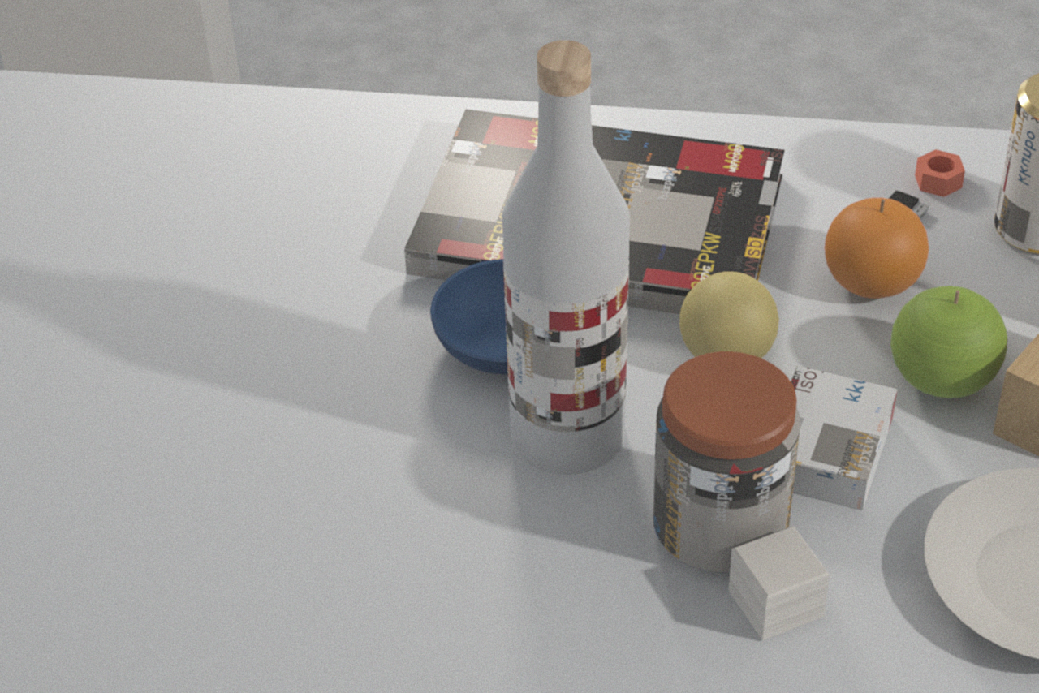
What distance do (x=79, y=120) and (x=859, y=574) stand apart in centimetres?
73.6

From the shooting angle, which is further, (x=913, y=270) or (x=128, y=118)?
(x=128, y=118)

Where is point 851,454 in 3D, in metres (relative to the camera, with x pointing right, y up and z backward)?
(0.209, -0.068, -1.204)

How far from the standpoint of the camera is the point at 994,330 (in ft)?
4.060

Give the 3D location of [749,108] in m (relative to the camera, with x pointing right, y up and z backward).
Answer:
(0.372, 0.385, -3.082)

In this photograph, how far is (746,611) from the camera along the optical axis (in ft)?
3.750

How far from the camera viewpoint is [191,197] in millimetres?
1451

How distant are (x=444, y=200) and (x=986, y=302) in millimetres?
400

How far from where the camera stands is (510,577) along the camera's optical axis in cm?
117.4

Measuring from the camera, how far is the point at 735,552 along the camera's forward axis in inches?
44.52

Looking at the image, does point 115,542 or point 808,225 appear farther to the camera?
point 808,225

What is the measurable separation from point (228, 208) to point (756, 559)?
531 mm

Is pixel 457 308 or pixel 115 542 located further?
pixel 457 308

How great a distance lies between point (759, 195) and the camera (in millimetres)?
1397

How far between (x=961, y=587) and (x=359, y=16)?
7.657ft

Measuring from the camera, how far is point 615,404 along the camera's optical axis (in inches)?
47.70

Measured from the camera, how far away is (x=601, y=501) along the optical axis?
47.94 inches
